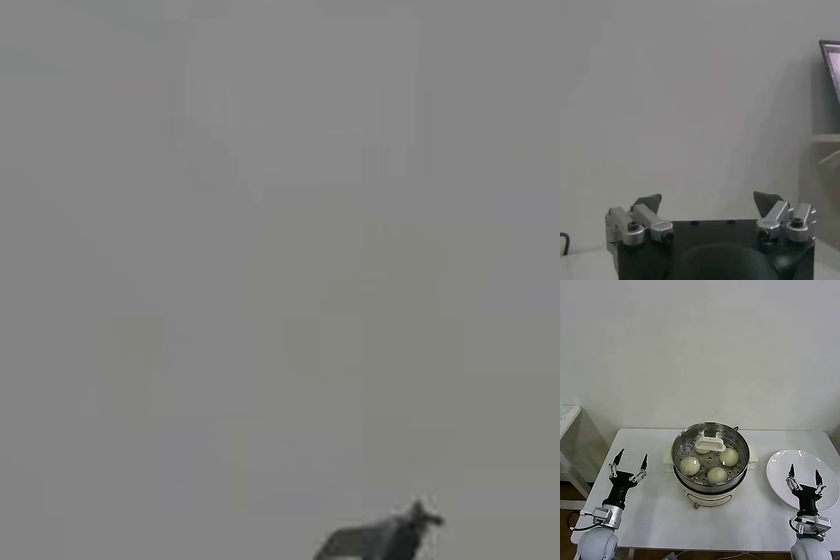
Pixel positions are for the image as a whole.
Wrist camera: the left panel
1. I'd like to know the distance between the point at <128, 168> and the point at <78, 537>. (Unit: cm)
18.3 cm.
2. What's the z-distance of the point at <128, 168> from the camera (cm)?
53.6 cm.
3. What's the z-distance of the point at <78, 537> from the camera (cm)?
54.7 cm.
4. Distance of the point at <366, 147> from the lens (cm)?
51.3 cm.
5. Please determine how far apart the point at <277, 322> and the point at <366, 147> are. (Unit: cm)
9.8 cm.
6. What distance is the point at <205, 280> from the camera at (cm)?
53.0 cm.
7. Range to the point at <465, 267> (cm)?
50.4 cm.
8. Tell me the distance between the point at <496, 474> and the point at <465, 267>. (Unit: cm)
10.6 cm.
